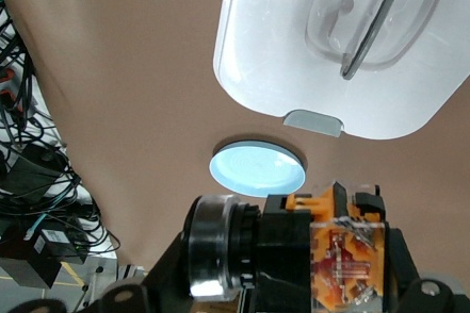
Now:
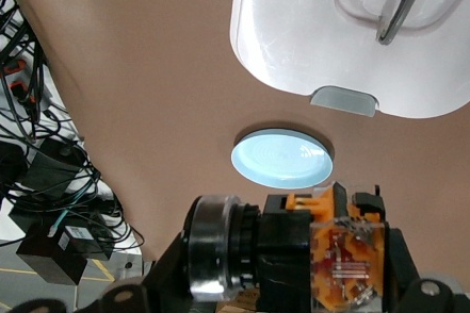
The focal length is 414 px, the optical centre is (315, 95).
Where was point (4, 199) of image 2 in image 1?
out of view
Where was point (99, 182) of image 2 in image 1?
[79, 187]
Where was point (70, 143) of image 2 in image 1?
[53, 149]
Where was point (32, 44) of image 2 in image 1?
[22, 55]
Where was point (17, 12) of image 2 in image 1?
[10, 26]
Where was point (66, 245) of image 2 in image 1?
[42, 248]
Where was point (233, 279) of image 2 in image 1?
moved
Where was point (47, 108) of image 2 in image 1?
[32, 115]
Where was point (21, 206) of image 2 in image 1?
out of view
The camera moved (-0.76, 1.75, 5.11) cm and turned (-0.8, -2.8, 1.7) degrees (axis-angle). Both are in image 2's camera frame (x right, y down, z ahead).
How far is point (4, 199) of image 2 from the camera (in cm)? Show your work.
Same point in image 1: out of view, so can't triangulate
Estimated depth ~ 100.0 cm
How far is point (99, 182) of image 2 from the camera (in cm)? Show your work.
Same point in image 1: (79, 187)
Lens distortion: small
With the camera's turn undone = (79, 187) rotated by (0.8, 2.8, -1.7) degrees = (108, 185)
Shift in x = 108 - 99 = 9 px, too small to triangulate
Estimated depth ~ 91.8 cm
